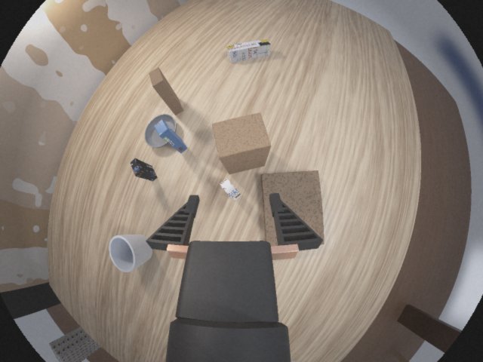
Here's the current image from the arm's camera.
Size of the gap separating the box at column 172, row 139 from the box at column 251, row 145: 0.070 metres
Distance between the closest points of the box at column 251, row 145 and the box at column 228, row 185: 0.016 metres
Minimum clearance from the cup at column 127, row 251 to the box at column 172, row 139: 0.174 metres
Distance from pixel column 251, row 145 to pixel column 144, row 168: 0.196 metres
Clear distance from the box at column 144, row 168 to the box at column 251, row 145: 0.139 metres
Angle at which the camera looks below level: 80°
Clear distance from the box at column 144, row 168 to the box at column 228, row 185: 0.136 metres
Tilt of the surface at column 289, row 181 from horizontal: 0°
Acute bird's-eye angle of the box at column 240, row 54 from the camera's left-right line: 18°
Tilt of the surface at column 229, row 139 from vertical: 90°
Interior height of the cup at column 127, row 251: 0.062 metres
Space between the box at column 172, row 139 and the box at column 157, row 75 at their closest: 0.063 metres
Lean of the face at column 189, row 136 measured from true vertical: 90°
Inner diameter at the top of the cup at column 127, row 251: 0.058 metres
